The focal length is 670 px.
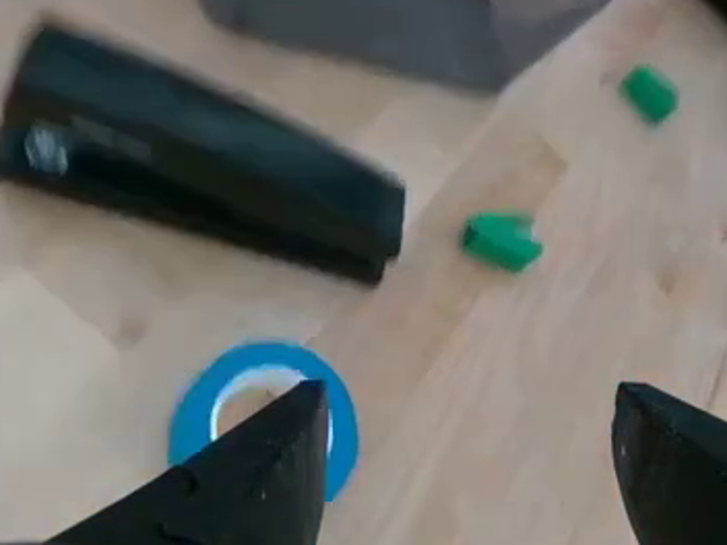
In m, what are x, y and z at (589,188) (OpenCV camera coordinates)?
(0.133, -0.049, 0.385)

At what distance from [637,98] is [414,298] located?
9.82 inches

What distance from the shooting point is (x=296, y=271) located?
282mm

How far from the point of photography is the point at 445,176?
1.119 feet

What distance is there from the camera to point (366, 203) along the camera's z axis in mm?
262

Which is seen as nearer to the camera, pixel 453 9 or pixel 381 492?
pixel 381 492

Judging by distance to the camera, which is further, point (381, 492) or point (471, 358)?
point (471, 358)

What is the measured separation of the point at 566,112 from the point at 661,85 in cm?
8.7

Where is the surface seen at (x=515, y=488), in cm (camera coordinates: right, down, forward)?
(6.5, 9.3, 28.1)

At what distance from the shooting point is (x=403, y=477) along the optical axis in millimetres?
263

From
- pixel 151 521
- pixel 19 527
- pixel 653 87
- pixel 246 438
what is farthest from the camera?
pixel 653 87

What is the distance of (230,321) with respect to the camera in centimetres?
26.1

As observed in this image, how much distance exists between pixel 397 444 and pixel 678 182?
0.28m

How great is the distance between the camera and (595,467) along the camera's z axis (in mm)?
303

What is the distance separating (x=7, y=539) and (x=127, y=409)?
5.1cm

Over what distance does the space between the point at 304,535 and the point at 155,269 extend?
18.5 cm

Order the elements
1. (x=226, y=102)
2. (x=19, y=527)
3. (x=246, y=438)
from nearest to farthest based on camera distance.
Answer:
(x=246, y=438) < (x=19, y=527) < (x=226, y=102)

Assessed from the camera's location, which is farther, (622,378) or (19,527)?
(622,378)

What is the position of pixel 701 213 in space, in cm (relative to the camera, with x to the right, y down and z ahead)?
(22.1, -3.8, 42.3)

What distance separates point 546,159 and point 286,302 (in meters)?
0.19

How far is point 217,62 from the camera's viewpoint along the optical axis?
0.31 m

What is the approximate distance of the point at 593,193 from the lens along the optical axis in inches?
15.18

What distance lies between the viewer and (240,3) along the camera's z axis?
0.31 m
